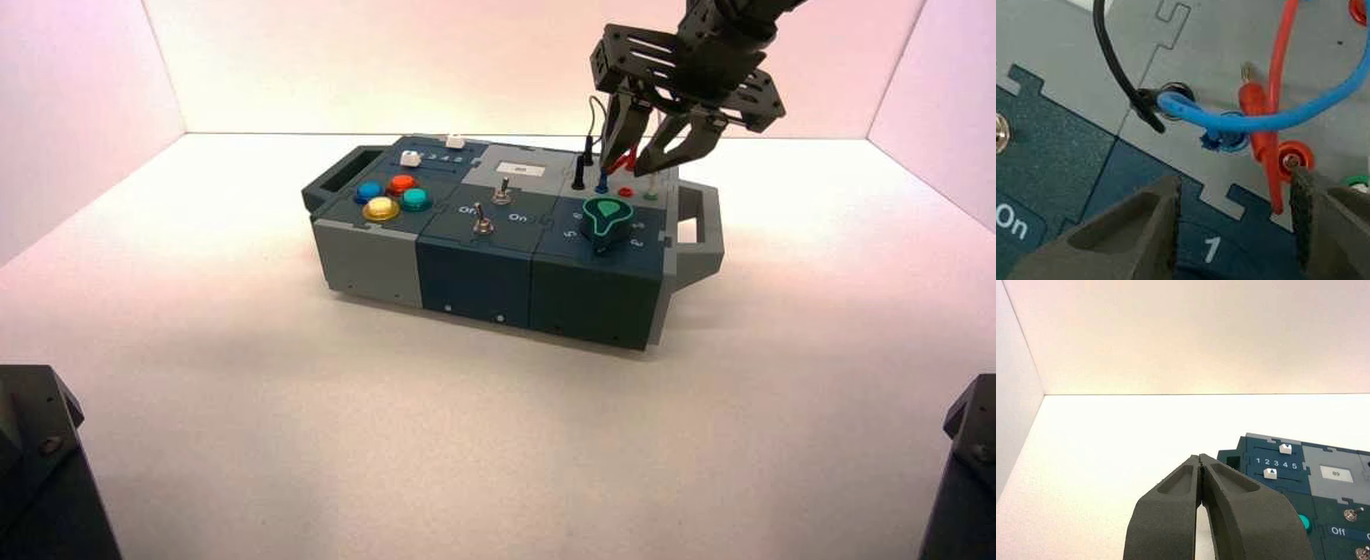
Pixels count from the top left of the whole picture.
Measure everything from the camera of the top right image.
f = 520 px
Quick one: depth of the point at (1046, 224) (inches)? 7.9 in
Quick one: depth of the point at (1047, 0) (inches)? 7.8 in
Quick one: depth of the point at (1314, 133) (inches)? 6.6 in
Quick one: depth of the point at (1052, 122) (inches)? 7.8 in
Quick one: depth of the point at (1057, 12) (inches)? 7.8 in
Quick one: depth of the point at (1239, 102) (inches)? 6.9 in
